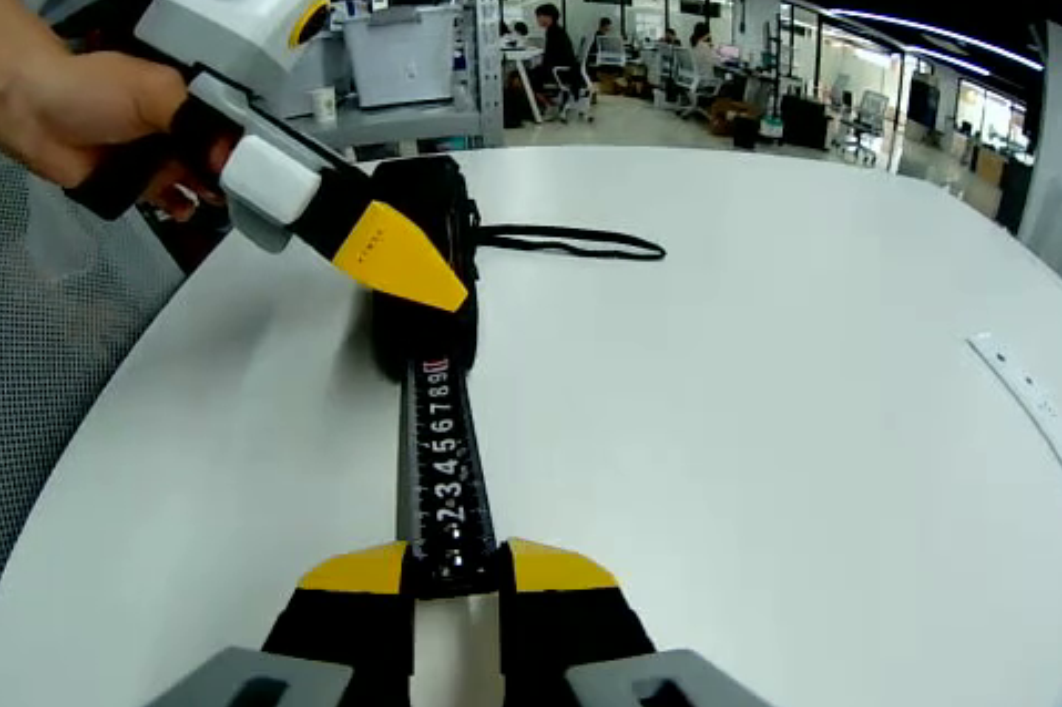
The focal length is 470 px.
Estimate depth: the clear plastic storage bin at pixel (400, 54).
Maybe 103.5 centimetres.
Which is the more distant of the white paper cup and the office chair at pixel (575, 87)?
Probably the office chair.
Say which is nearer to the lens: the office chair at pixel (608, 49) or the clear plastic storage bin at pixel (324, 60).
The clear plastic storage bin is the nearer one.
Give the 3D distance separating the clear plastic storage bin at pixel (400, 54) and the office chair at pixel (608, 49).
Roughly 547.0 centimetres in a straight line.
